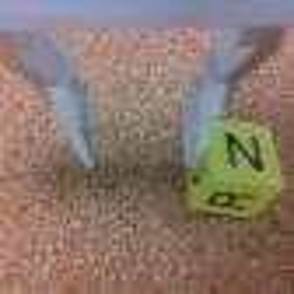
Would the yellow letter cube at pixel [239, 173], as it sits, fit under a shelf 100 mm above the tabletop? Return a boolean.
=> True
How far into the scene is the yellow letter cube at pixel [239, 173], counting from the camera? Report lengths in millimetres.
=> 160 mm
